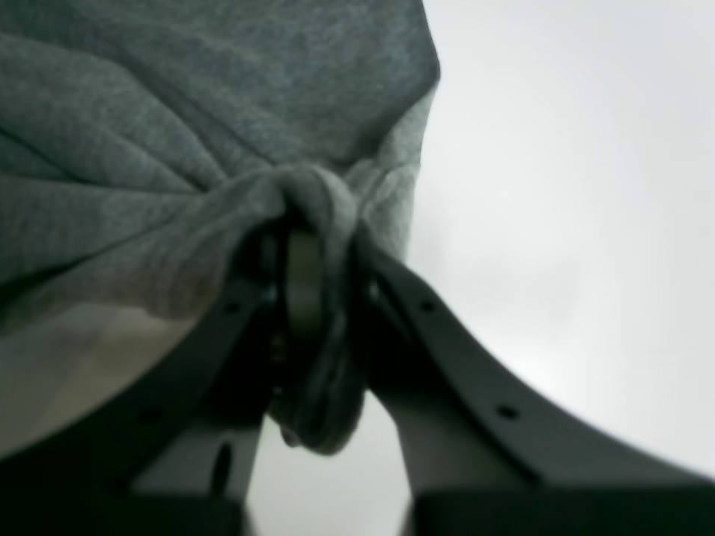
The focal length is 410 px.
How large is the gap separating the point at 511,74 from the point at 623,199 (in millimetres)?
89

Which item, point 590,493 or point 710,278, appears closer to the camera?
point 590,493

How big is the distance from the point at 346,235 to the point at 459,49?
0.170 metres

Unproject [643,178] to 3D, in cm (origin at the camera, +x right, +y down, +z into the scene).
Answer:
(15.3, -4.8, 22.9)

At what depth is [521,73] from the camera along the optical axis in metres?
0.221

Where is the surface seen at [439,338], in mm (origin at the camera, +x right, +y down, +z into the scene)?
(15, 13, 75)

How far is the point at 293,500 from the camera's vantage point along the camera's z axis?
0.173 m

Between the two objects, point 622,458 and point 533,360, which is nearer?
point 622,458

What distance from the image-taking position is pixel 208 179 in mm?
131

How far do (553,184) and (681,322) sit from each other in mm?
102

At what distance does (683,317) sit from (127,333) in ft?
0.902

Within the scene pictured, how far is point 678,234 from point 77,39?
0.291 m

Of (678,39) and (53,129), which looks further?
(678,39)

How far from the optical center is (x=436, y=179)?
20.8 cm

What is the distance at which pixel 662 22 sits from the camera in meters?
0.237

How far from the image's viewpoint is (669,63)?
23.7cm

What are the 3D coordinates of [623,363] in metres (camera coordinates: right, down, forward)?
(0.137, 0.050, 0.220)

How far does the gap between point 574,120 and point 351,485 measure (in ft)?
0.702

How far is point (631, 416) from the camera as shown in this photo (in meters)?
0.218

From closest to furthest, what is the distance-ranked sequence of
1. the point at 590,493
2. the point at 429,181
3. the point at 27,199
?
the point at 590,493, the point at 27,199, the point at 429,181

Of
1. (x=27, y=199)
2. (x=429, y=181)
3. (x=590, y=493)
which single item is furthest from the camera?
(x=429, y=181)

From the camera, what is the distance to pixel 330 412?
3.78 inches

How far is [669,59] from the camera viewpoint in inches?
9.32
